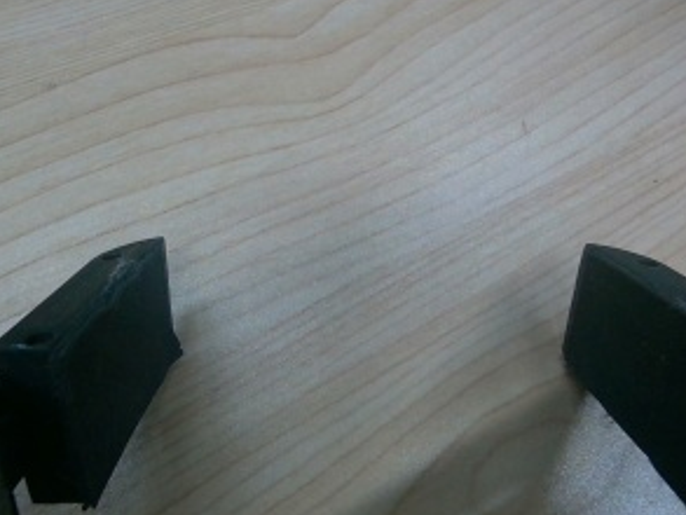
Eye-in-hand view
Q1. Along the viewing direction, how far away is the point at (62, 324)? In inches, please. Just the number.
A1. 2.6

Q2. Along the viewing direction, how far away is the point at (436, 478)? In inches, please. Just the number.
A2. 3.6

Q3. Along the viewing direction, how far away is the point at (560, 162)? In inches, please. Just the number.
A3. 4.9

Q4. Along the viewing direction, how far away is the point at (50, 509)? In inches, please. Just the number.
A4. 3.2

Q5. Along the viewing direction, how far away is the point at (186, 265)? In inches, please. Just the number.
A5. 4.3

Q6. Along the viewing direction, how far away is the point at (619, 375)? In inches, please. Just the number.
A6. 3.0

